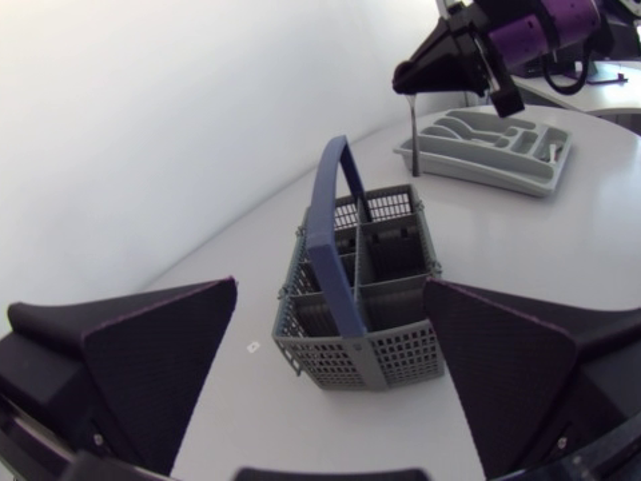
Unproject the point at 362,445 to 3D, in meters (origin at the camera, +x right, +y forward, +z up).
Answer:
(0.040, 0.253, -0.208)

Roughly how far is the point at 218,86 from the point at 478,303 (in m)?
0.73

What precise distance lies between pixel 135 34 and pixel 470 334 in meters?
0.76

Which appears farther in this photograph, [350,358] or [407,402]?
[407,402]

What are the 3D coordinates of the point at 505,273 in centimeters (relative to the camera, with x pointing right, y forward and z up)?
(24.6, 35.0, -4.8)

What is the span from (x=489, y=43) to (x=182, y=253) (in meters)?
0.72

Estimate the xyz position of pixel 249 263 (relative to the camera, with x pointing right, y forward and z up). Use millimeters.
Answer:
(-138, 576, -46)

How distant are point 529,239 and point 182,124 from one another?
716 mm

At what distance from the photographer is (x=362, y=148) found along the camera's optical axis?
0.84 meters

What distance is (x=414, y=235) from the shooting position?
0.35 metres

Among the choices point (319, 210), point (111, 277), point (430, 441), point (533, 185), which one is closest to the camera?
point (319, 210)

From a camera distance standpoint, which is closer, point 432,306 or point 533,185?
point 432,306

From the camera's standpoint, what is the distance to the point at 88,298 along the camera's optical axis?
0.56 meters

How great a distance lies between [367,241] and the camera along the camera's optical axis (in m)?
0.37

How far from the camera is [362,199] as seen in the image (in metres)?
0.40

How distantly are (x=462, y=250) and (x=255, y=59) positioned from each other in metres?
0.65

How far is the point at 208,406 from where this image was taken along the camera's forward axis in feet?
1.12

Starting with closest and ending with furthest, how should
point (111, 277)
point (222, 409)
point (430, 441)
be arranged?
point (430, 441) < point (222, 409) < point (111, 277)

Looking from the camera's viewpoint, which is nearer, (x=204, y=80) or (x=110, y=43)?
(x=110, y=43)

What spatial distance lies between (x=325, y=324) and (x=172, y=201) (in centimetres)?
51.4

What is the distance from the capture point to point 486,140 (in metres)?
0.63

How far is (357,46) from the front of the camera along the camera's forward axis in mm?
817

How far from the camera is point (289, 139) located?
781mm
